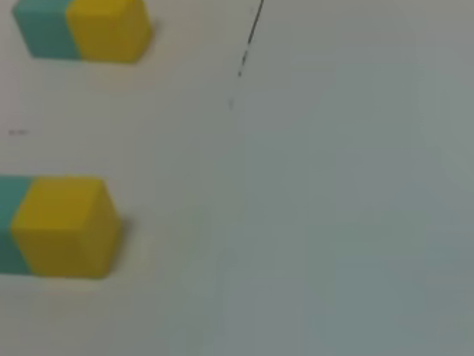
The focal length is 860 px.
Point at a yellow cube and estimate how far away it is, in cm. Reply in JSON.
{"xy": [68, 228], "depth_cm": 44.3}
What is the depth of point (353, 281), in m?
0.45
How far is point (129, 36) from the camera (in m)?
0.58
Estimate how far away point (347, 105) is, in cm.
54.7
